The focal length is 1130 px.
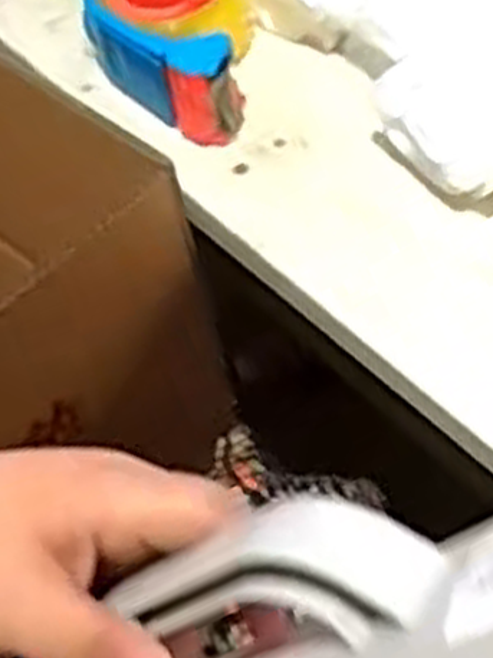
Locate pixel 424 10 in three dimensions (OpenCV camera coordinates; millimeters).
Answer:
(113, -203, 699)

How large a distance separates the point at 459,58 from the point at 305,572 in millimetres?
448

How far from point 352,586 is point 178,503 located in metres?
0.074

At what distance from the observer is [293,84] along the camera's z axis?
2.451 ft

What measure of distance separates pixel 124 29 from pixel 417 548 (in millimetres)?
490

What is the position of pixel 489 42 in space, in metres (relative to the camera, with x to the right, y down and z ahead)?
(0.150, -0.177, 0.677)

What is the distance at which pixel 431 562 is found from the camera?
0.951ft

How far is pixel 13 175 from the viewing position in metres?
1.022

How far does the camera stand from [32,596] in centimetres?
35.2

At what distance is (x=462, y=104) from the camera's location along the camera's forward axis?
0.652 metres

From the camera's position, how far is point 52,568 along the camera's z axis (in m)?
0.355

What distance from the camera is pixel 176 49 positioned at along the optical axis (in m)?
0.688

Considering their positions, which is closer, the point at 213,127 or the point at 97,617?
the point at 97,617

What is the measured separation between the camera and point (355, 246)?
677mm

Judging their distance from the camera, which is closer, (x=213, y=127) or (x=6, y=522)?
(x=6, y=522)

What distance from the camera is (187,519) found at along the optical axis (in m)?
0.351

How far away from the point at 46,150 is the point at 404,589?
775 millimetres

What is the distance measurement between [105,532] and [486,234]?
367 mm

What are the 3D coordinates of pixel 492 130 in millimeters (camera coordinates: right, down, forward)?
(144, -116, 647)

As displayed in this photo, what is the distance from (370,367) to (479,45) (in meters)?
0.219
